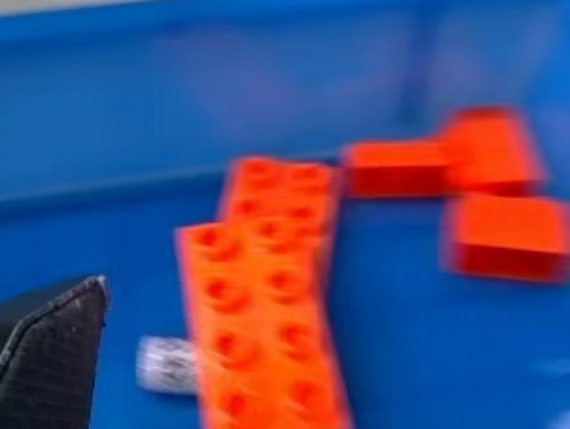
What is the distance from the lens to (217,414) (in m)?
0.167

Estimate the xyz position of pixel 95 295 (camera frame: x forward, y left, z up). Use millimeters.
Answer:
(97, 25, -11)

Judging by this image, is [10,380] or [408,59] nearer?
[10,380]

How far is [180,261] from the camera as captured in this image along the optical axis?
214 mm

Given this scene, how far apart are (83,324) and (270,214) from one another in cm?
12.3

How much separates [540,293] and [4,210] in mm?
161

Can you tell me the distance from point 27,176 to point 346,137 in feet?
0.329

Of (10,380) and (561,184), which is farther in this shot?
(561,184)

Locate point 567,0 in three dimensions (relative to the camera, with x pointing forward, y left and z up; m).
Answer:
(0.225, -0.083, 0.062)

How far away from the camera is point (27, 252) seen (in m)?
0.218

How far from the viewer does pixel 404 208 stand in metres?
0.231

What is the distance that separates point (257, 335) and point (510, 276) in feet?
0.260

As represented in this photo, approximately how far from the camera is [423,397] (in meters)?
0.191

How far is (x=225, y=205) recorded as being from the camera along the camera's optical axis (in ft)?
0.745

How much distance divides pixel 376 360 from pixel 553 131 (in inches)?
3.79

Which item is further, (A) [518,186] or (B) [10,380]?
(A) [518,186]

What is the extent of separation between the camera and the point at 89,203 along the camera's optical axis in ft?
0.750

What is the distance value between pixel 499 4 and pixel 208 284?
119 millimetres

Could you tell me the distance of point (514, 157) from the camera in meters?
0.230

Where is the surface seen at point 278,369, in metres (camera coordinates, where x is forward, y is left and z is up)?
(0.176, 0.002, -0.037)

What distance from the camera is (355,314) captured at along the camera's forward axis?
0.677ft
